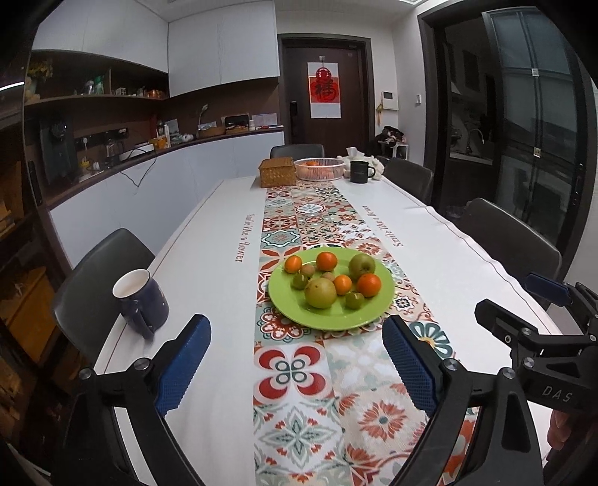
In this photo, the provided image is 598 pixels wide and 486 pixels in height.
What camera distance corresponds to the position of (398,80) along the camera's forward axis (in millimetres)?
1748

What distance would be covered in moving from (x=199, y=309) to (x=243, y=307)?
8.3 cm

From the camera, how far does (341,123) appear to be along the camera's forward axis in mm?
2230

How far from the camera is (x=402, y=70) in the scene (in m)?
1.606

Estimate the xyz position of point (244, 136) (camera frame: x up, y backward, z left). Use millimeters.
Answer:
(1054, -1827, 463)

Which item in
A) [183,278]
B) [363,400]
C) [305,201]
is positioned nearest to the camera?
[363,400]

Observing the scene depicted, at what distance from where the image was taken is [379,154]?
2.203 metres

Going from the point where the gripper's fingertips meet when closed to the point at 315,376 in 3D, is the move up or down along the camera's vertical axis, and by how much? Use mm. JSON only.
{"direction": "down", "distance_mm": 123}

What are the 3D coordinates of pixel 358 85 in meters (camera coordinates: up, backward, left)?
(1.887, -1.992, -0.700)

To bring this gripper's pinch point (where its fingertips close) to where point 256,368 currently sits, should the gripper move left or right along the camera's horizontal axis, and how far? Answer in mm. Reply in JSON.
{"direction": "left", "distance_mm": 54}

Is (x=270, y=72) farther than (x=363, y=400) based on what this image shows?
Yes

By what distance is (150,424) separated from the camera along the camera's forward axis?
0.139ft

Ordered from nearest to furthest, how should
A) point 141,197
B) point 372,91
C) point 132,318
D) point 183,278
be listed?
point 132,318 < point 183,278 < point 141,197 < point 372,91

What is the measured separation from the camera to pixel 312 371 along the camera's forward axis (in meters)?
0.274

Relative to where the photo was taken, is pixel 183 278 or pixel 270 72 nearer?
pixel 183 278

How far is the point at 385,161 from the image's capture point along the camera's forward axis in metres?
1.942

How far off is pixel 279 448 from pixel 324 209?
2.184ft

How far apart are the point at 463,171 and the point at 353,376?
95.43 inches

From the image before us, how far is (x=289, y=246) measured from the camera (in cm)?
54.6

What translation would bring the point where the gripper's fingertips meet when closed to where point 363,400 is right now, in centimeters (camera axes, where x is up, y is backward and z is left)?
(-14.2, -9.9, -8.1)

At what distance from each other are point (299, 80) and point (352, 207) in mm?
2090

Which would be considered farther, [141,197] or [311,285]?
[141,197]

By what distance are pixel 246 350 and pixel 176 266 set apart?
0.311 m

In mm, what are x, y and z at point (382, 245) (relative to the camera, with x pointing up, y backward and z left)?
(22, -527, -209)

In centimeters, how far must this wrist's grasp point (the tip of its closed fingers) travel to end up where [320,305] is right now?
22.1

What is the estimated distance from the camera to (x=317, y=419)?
8.45 inches

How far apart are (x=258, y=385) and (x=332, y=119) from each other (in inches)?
101.95
